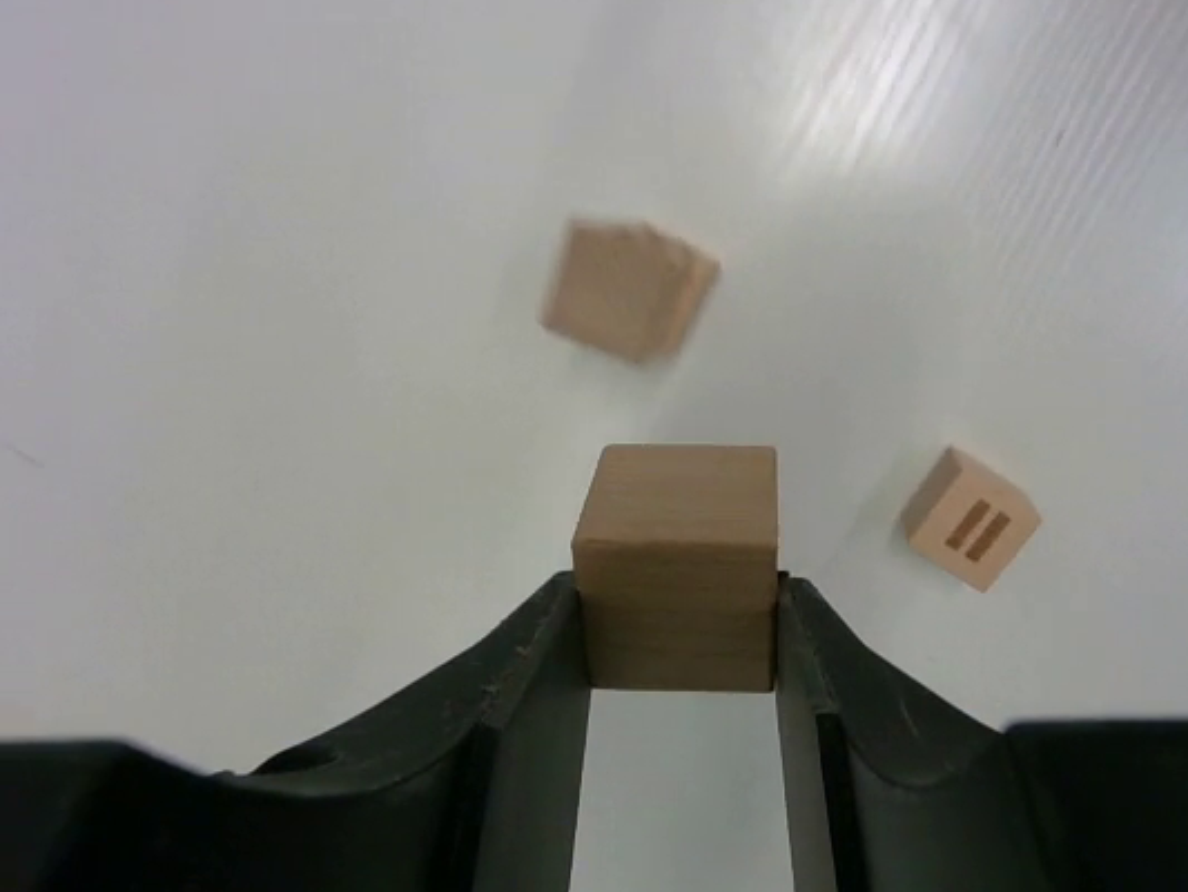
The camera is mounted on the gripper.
**Confirm or deny: the small cube near (x=968, y=520) is wider than 0.6 in.
(A) No
(B) Yes**
B

**how far between the small cube near (x=968, y=520) and the plain light tan wooden cube near (x=631, y=284)
(A) 4.8 in
(B) 8.8 in
(C) 2.7 in**
A

**Tell me how far into the scene the plain light tan wooden cube near (x=631, y=284) sits, measured from the camera.
(A) 5.3 in
(B) 9.3 in**
B

